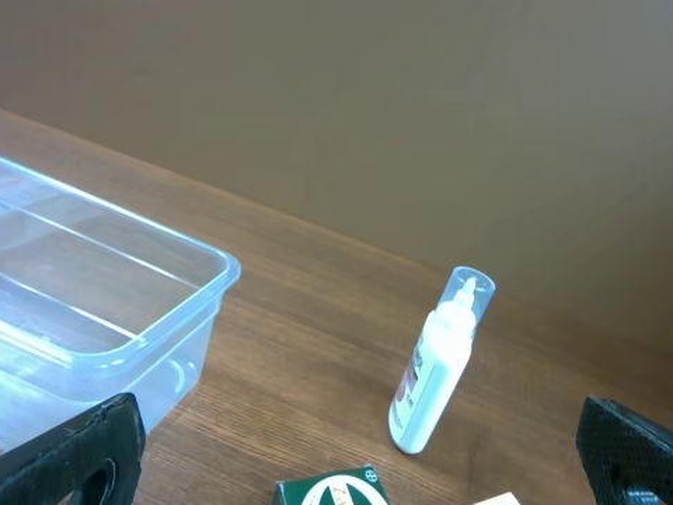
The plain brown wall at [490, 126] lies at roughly 53.0 centimeters from the camera.
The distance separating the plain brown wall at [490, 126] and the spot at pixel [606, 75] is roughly 13.4 centimeters.
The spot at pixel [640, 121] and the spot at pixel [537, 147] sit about 11.2 centimeters from each other.
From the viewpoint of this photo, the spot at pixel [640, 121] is 48.3 centimeters away.
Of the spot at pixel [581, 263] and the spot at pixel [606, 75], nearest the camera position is the spot at pixel [606, 75].
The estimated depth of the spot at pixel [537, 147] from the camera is 52.5 centimeters.
